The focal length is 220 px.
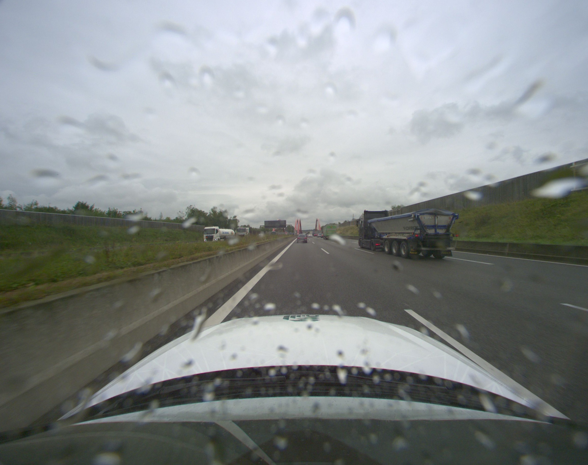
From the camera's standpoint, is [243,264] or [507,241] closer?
[243,264]

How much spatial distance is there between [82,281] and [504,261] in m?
16.7

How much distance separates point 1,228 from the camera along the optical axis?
22.3 meters

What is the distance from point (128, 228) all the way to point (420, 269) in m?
45.6

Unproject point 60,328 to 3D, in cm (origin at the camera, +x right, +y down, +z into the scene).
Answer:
(-235, 95, 217)

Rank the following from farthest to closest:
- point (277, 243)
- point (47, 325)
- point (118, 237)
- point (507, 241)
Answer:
point (118, 237) → point (277, 243) → point (507, 241) → point (47, 325)

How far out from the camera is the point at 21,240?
22.2 metres

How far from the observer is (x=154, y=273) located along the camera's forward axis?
368cm

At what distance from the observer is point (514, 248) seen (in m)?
14.6

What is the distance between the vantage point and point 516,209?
20858 millimetres

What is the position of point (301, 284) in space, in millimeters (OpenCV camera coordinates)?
(103, 1573, 6598)

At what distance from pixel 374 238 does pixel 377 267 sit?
1302 centimetres

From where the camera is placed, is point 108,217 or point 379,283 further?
point 108,217

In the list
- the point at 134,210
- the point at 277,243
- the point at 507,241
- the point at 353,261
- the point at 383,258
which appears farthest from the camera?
the point at 134,210

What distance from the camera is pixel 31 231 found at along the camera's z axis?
24477 mm

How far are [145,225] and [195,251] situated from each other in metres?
45.2

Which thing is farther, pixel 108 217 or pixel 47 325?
pixel 108 217

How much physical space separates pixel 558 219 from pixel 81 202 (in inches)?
2399

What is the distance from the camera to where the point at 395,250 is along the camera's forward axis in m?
15.0

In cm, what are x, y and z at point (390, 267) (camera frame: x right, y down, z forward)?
(411, 160, 981)

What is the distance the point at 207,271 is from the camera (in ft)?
18.1

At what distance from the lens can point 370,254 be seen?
52.4 ft

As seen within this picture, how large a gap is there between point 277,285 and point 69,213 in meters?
41.3
